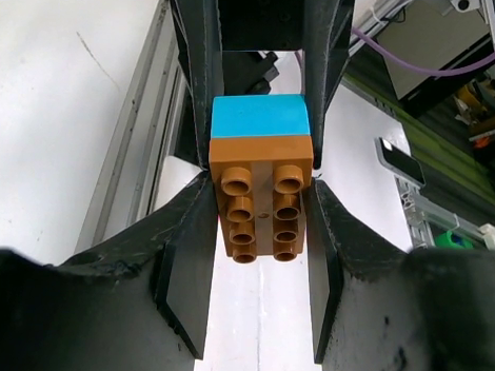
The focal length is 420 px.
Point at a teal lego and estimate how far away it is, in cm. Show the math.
Location: (240, 115)
Opposite edges: (213, 117), (307, 114)
Span in the image = √((307 − 213)² + (117 − 114)²) = 94 px
Real span ≈ 3.1 cm
Depth = focal length × real span / span in the image = 420 × 3.1 / 94 = 13.9 cm
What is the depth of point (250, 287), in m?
0.50
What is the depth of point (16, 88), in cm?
44.4
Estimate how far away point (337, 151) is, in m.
0.80
